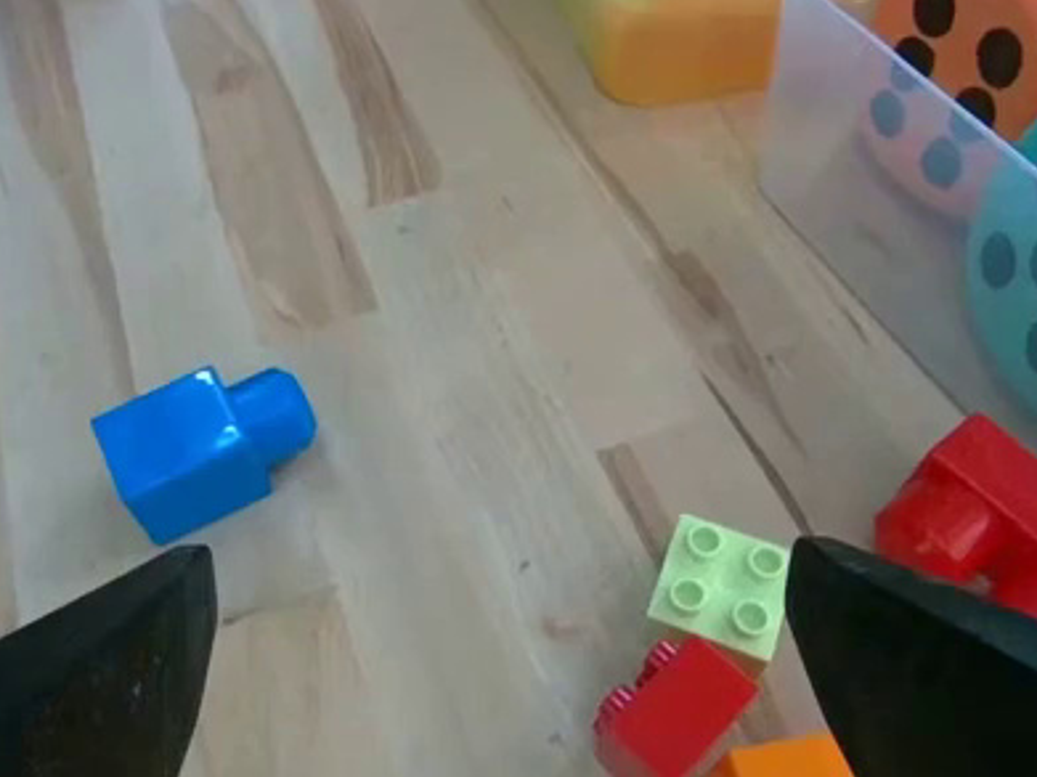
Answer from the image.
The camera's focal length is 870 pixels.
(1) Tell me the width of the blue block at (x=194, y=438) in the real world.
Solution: 0.057 m
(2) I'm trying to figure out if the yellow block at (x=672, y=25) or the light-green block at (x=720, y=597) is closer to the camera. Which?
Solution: The light-green block
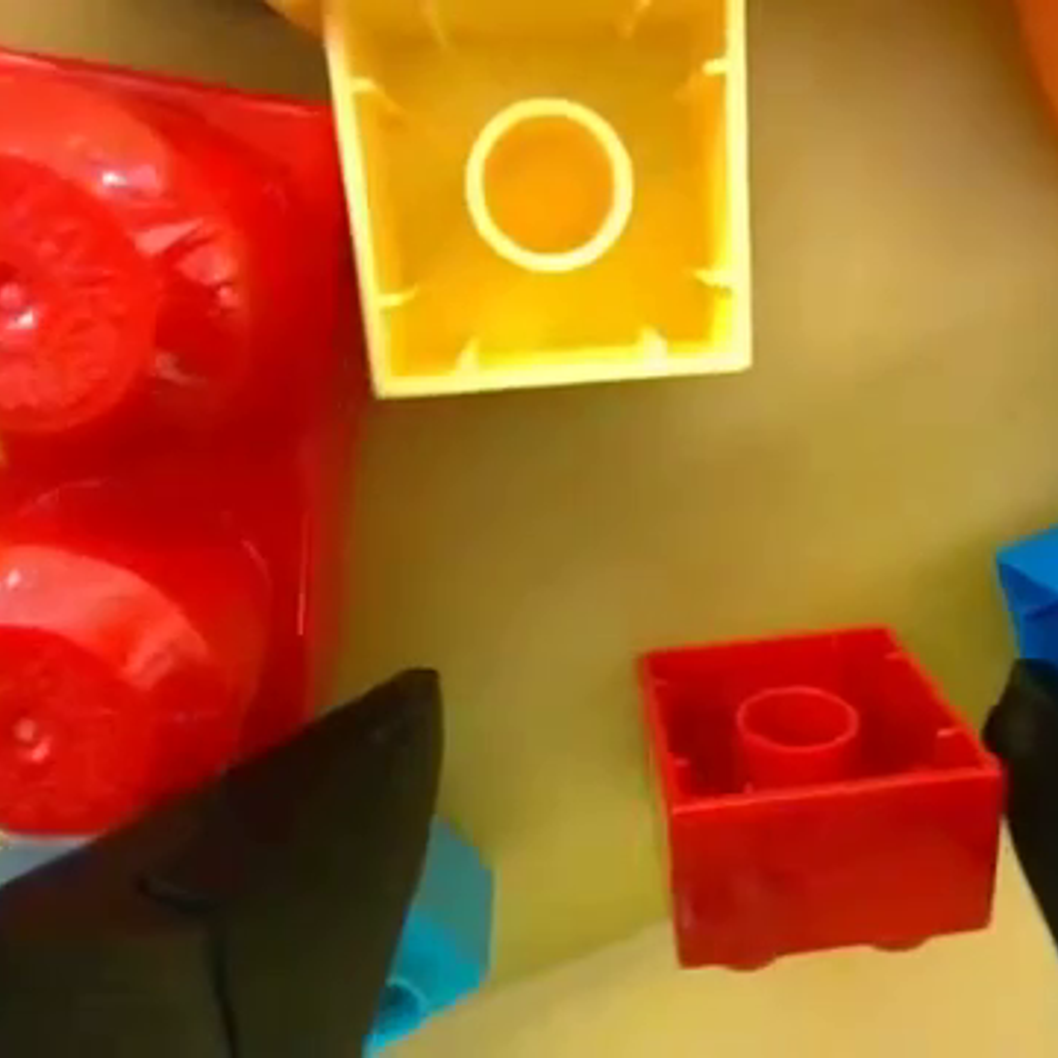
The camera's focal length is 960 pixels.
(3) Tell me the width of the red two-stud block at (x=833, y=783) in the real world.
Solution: 0.030 m
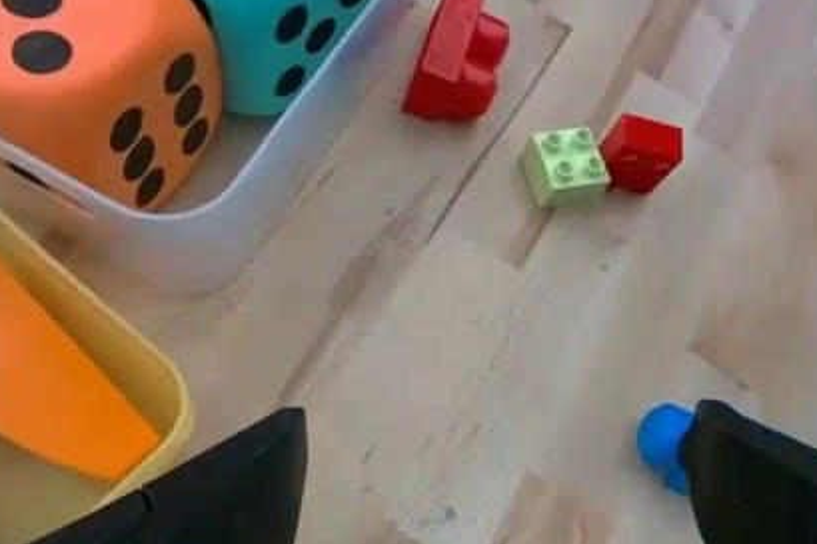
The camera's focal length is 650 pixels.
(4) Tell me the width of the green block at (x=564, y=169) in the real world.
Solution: 0.036 m
